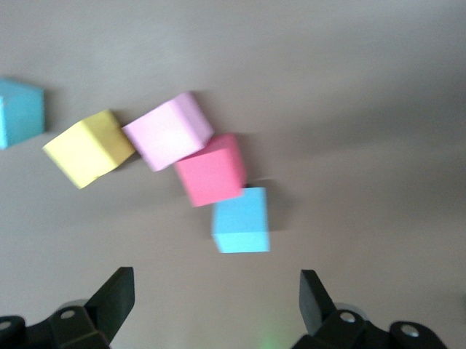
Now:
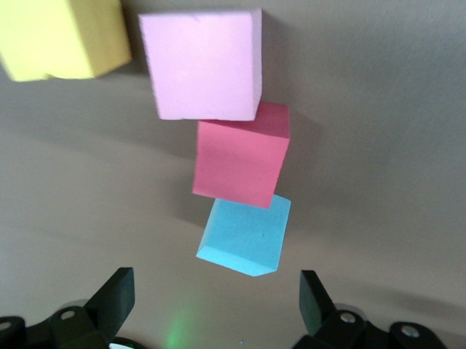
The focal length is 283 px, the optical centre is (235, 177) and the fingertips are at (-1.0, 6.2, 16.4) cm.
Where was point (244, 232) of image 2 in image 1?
[238, 217]
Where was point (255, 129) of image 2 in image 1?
[207, 151]
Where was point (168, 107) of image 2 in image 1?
[158, 163]
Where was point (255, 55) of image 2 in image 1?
[190, 115]
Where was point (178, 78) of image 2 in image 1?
[154, 146]
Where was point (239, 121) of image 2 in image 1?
[198, 152]
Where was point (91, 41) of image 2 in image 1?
[109, 150]
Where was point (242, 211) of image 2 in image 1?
[231, 205]
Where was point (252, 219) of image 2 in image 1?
[240, 207]
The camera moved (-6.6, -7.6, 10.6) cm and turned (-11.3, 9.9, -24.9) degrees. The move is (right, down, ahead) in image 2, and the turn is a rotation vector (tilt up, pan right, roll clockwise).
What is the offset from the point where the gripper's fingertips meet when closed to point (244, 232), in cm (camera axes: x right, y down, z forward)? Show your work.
In image 1: (238, 217)
Lens distortion: small
With the camera's turn undone = (238, 217) rotated by (11.3, -9.9, 24.9) degrees = (185, 150)
Disparity in y = 150 - 232 = -82 px
Pixels from centre = 150 - 177 = -27 px
Depth = (focal length · move down - pixels from centre · move ahead) / disparity = (283 · (-7.6) - (-27) · 10.6) / (-82) = (-2150.8 - (-286.2)) / (-82) = -1864.6 / (-82) = 22.7 cm
Right of the camera = (x - centre x) · depth / focal length = (244 - 235) · 22.7 / 283 = 0.7 cm
Down from the camera = (y - centre y) · depth / focal length = (232 - 177) · 22.7 / 283 = 4.4 cm
From the fingertips = (right, down, depth) - fingertips = (0.7, 4.4, 22.7) - (-1.0, 6.2, 16.4) = (1.7, -1.8, 6.3) cm
Between the fingers? no
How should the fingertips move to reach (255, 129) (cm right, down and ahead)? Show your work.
In image 1: (207, 151)
Lens distortion: small
With the camera's turn undone = (207, 151) rotated by (11.3, -9.9, 24.9) degrees = (183, 72)
Disparity in x = 183 - 255 = -72 px
Pixels from centre = 183 - 235 = -52 px
Depth = (focal length · move right - pixels from centre · move ahead) / disparity = (283 · (-6.6) - (-52) · 10.6) / (-72) = (-1867.8 - (-551.2)) / (-72) = -1316.6 / (-72) = 18.3 cm
Right of the camera = (x - centre x) · depth / focal length = (255 - 235) · 18.3 / 283 = 1.3 cm
Down from the camera = (y - centre y) · depth / focal length = (129 - 177) · 18.3 / 283 = -3.1 cm
From the fingertips = (right, down, depth) - fingertips = (1.3, -3.1, 18.3) - (-1.0, 6.2, 16.4) = (2.3, -9.3, 1.9) cm
Between the fingers? no
